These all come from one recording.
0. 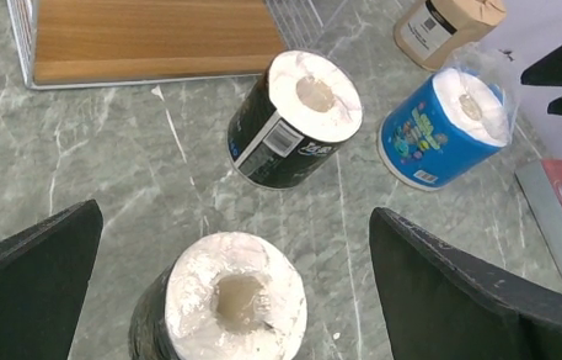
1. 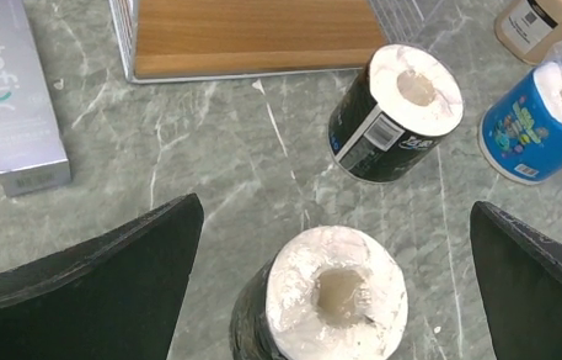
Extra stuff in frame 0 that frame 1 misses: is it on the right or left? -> right
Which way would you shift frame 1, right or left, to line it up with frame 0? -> left
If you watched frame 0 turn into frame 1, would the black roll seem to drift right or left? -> right
